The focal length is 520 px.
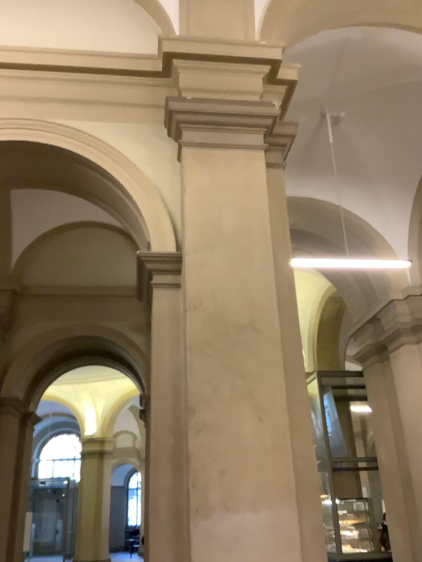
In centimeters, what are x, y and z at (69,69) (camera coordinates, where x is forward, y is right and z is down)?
(359, -98, -147)

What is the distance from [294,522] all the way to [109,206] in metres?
2.37

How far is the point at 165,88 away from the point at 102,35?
0.72 m

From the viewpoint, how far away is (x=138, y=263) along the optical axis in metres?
3.23

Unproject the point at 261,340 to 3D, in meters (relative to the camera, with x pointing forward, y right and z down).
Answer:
(2.87, 0.28, 0.33)

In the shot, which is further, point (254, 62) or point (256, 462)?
point (254, 62)

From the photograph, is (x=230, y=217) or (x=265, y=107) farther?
(x=265, y=107)

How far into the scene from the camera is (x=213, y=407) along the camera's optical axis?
2690 mm

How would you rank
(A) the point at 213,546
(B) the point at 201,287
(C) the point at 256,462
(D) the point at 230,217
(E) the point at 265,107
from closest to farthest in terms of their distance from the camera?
(A) the point at 213,546 < (C) the point at 256,462 < (B) the point at 201,287 < (D) the point at 230,217 < (E) the point at 265,107

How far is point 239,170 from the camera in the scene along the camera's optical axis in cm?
334

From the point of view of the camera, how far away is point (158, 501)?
9.07 ft

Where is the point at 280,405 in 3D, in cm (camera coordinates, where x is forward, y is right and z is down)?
(278, 37, 67)

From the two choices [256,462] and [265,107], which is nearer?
[256,462]

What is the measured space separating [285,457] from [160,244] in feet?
4.77

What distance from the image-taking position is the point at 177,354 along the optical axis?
2.89 metres

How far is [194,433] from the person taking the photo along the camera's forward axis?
2.71 meters

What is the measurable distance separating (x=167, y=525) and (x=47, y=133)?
2546 mm

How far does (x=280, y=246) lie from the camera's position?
10.6 feet

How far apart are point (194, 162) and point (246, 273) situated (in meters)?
0.83

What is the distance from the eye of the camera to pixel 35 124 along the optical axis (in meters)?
3.52

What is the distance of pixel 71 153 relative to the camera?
3467mm

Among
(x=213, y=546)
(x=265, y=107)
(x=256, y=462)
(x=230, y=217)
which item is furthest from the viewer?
(x=265, y=107)

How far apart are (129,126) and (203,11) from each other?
1058mm
